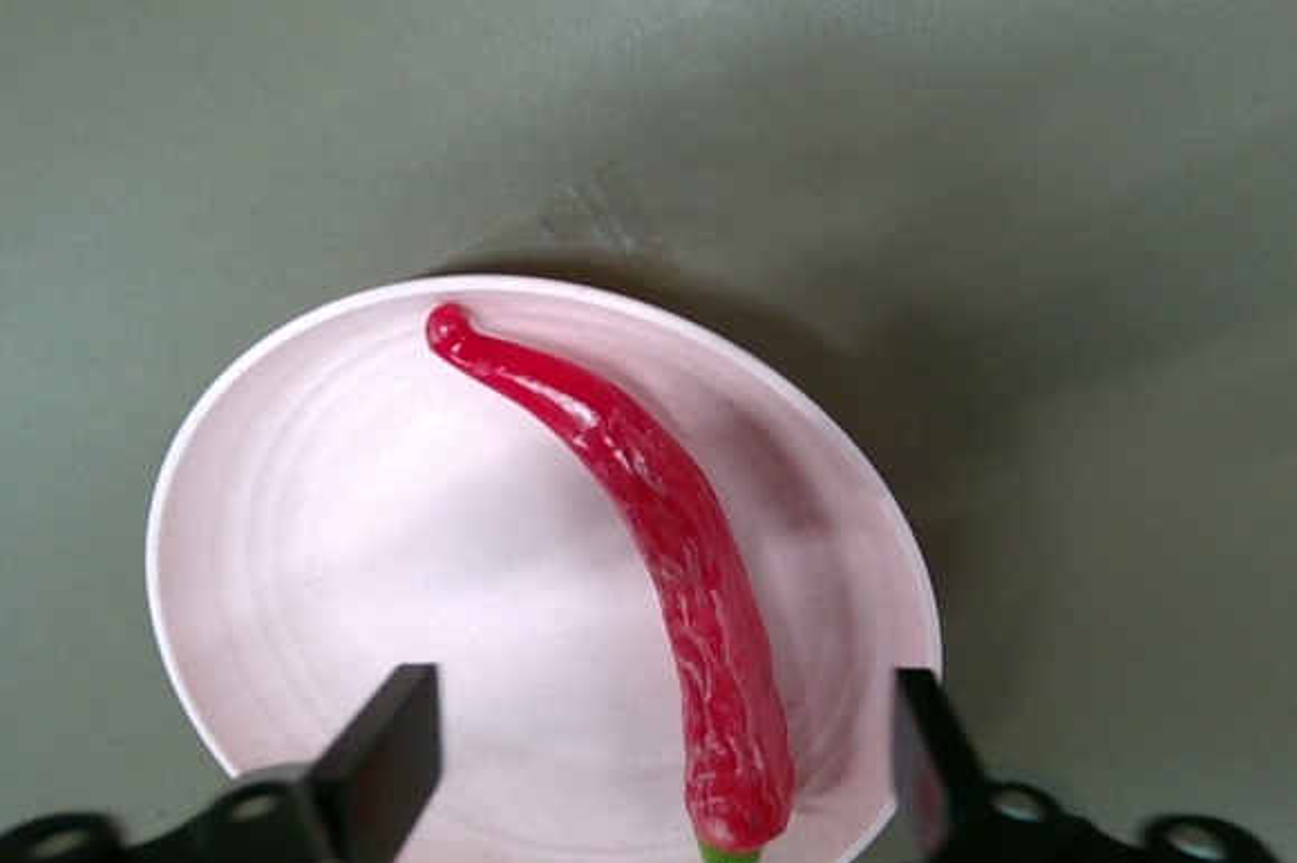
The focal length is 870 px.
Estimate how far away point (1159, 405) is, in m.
0.200
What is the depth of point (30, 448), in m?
0.236
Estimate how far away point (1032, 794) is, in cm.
10.8
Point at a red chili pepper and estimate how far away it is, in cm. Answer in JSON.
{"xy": [739, 747], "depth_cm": 21.0}
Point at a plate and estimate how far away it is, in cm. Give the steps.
Position in the image: (361, 515)
Endpoints: (148, 585), (929, 585)
Apparent span = 929 - 148 = 781 px
Real span ≈ 19.0 cm
Depth = focal length × real span / apparent span = 870 × 19.0 / 781 = 21.2 cm
